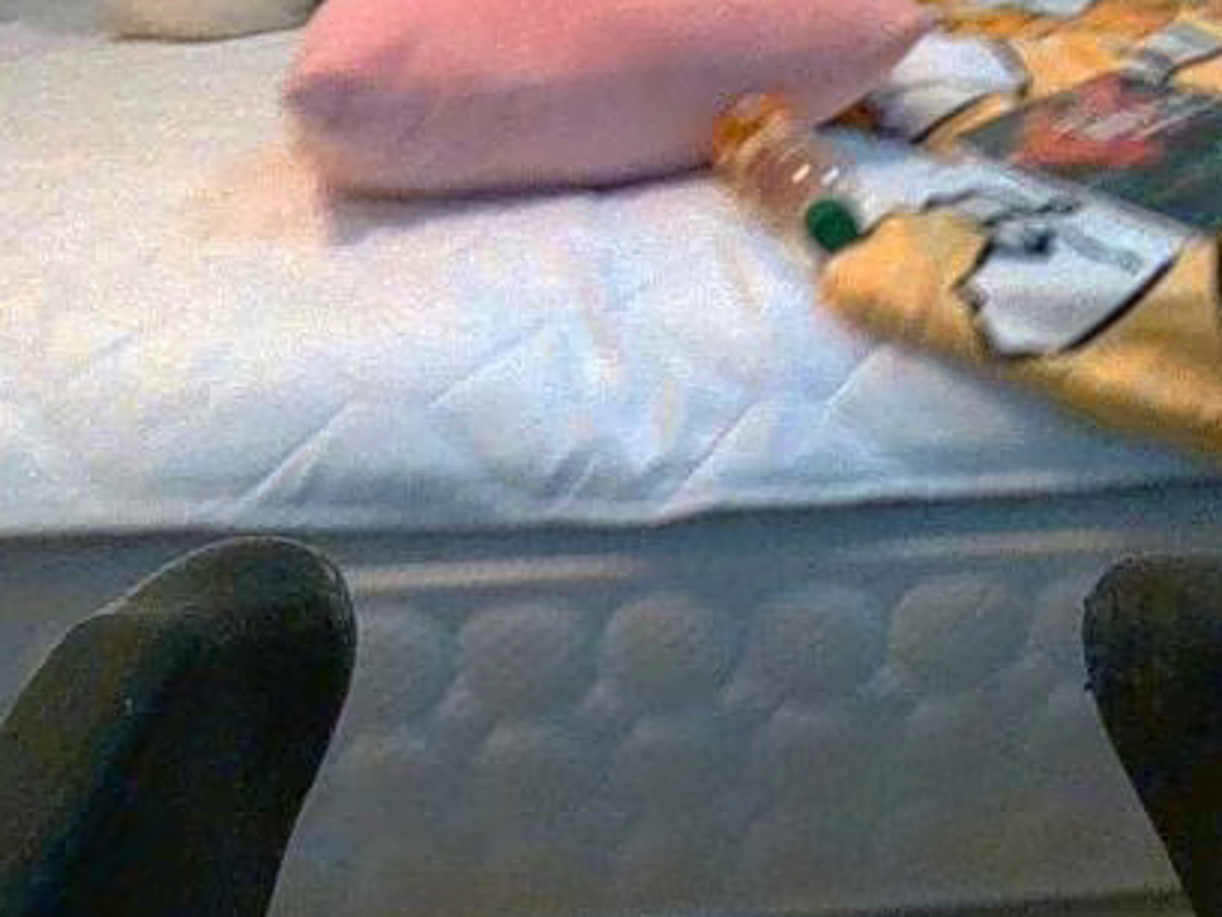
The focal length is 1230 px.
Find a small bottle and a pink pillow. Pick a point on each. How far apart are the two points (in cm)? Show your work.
Small bottle: pixel (768, 154), depth ≈ 66.4 cm
Pink pillow: pixel (540, 58), depth ≈ 67.1 cm
Difference across the image ≈ 13.5 cm
Depth difference = 67.1 − 66.4 = 0.7 cm
Distance = √(difference across the image² + depth difference²) = √(13.5² + 0.7²) = 13.5 cm
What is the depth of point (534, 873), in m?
0.593
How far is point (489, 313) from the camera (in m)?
0.586
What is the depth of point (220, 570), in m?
0.090
